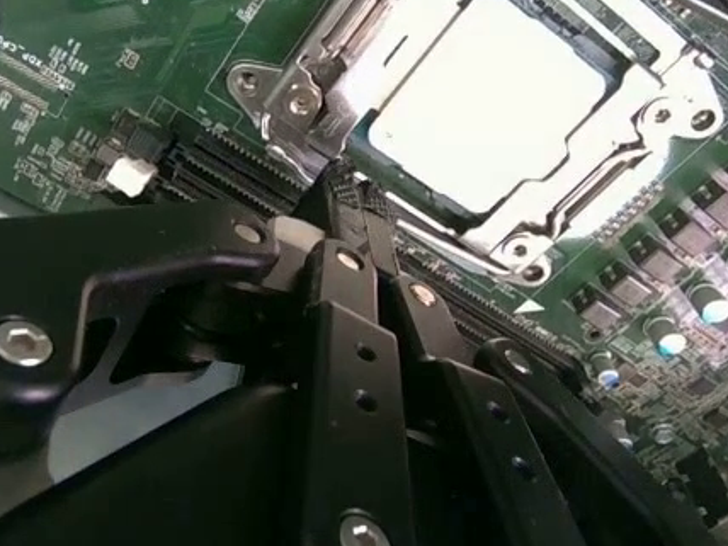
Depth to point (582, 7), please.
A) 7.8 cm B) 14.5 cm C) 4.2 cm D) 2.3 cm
B) 14.5 cm
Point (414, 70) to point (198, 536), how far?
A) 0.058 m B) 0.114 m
B) 0.114 m
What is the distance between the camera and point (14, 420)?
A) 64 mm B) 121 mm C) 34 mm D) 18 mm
A) 64 mm
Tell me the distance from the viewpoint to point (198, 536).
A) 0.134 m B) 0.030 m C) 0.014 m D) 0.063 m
D) 0.063 m
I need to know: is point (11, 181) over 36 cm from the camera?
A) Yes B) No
B) No
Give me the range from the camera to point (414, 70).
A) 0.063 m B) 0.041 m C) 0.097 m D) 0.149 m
D) 0.149 m
